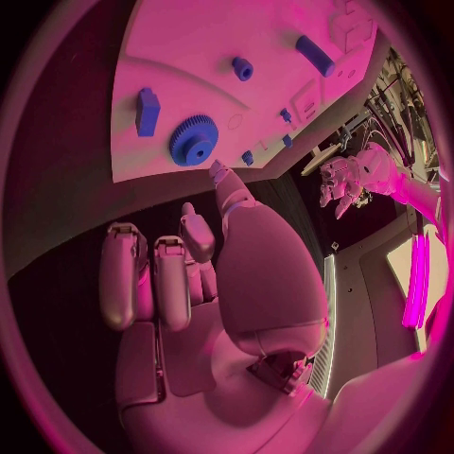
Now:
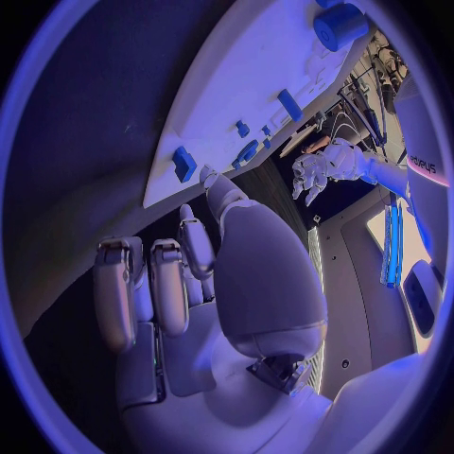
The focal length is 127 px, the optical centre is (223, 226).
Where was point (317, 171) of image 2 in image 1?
[348, 178]
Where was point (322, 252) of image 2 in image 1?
[337, 282]
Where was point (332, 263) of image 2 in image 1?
[347, 295]
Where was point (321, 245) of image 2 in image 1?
[337, 275]
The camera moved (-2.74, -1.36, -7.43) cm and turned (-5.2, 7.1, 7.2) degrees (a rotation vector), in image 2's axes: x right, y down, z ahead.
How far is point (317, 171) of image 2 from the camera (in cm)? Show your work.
Match in image 1: (348, 178)
Lens distortion: too large to triangulate
Depth by eye ~ 32.0 cm
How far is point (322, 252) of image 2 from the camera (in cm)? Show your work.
Match in image 1: (337, 282)
Lens distortion: too large to triangulate
Depth by eye ~ 202.5 cm
